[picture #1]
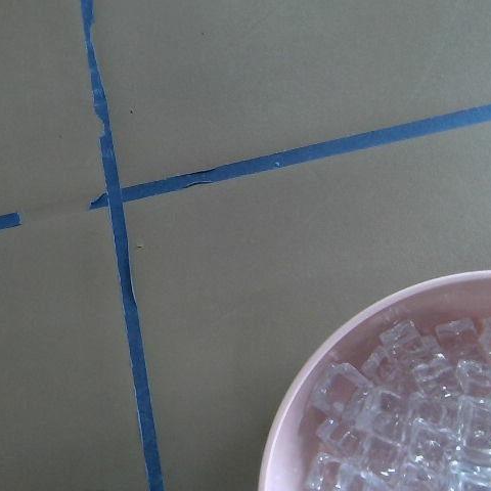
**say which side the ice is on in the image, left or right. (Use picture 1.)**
Right.

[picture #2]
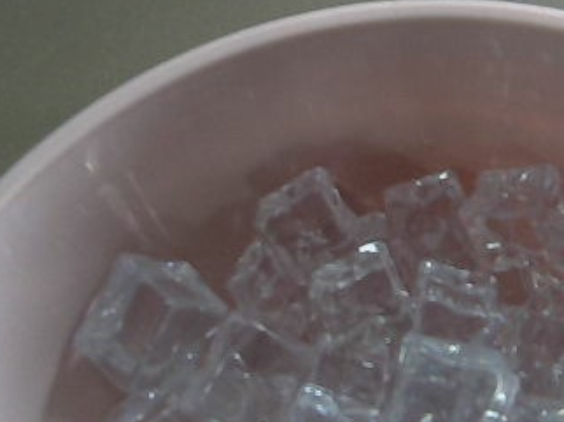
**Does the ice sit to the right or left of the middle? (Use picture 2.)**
Left.

